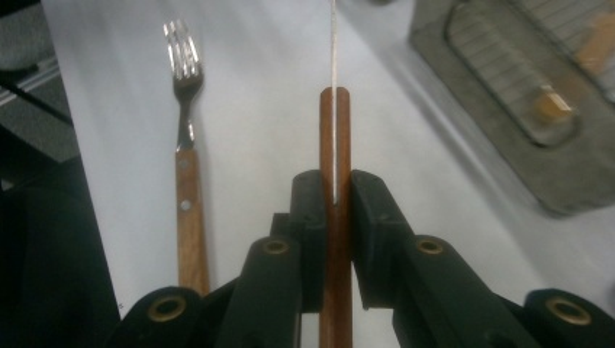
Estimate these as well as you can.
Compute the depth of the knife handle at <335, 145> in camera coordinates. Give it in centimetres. Close to 9.2 centimetres.
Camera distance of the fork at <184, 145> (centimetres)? About 20.5 centimetres from the camera.
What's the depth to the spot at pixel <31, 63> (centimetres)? It's 116.9 centimetres away.
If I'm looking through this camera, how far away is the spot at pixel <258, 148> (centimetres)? 20.9 centimetres from the camera.
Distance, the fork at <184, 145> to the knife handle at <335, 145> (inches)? That's roughly 5.6 inches.
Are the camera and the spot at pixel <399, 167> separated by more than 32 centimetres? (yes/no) no
